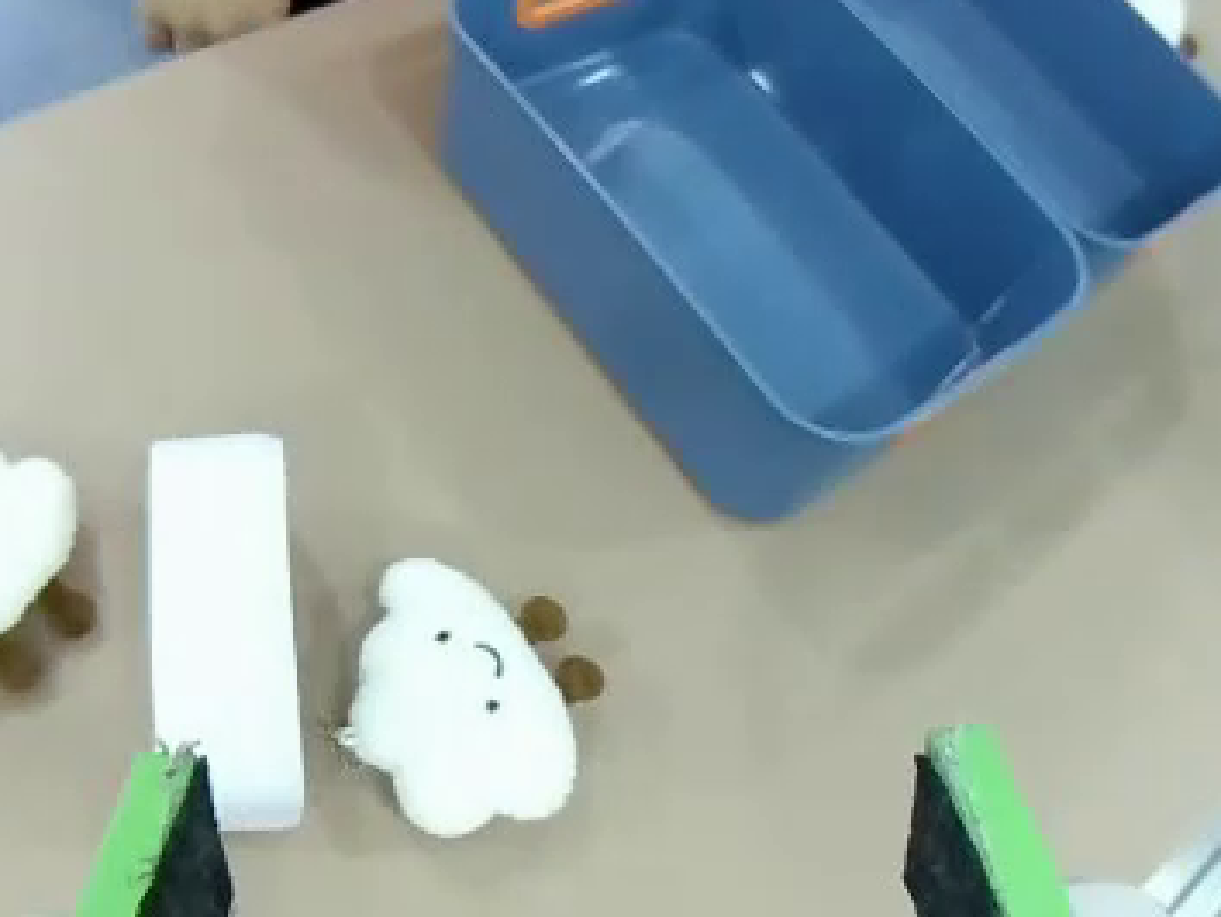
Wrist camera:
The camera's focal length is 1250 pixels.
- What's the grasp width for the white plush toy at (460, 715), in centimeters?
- 9.5 centimeters
